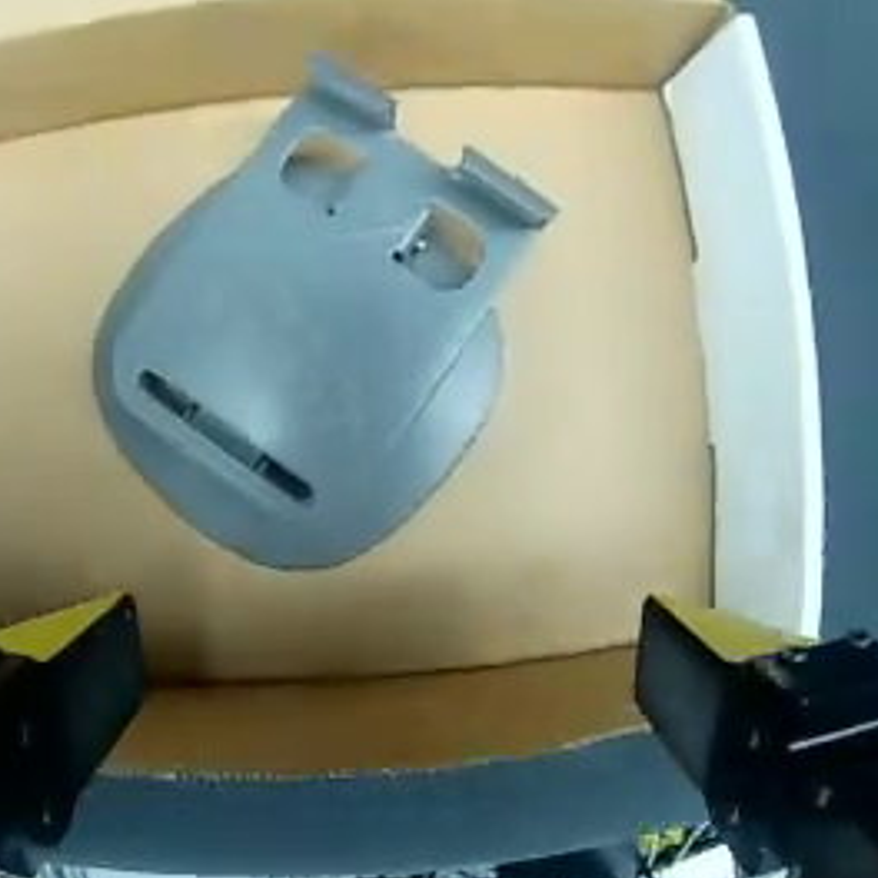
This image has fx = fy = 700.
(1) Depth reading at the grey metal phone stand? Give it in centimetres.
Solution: 15 centimeters
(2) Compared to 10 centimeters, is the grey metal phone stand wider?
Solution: No
